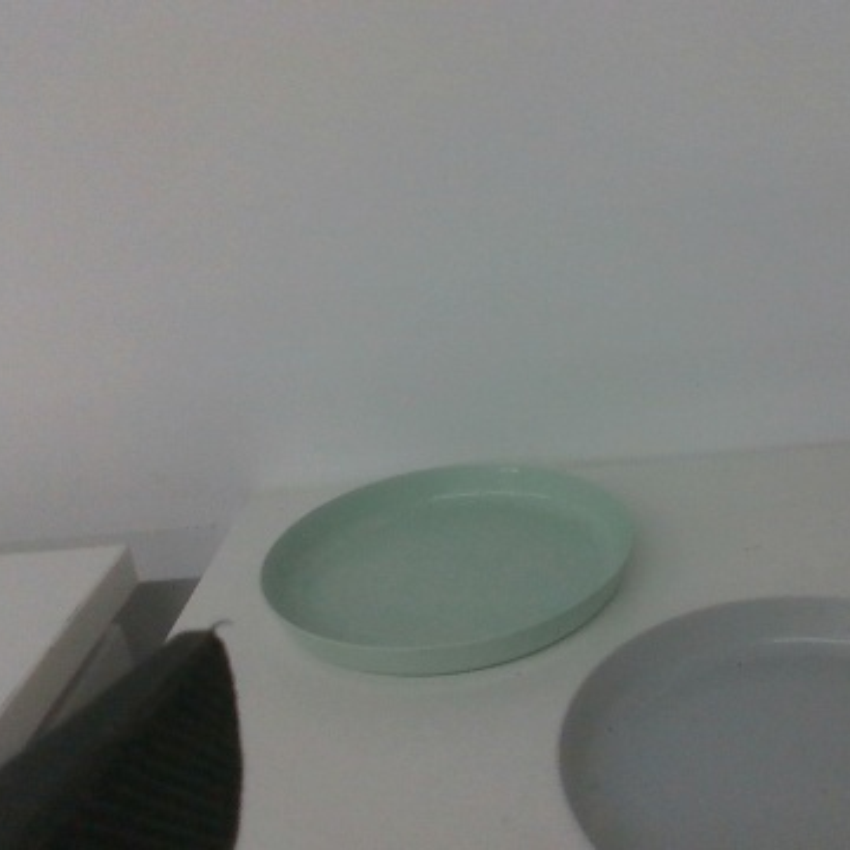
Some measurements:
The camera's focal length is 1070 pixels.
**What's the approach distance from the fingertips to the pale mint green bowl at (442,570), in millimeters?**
About 389mm, forward only.

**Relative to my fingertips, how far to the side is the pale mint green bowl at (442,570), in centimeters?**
Estimate: 4.9cm to the left.

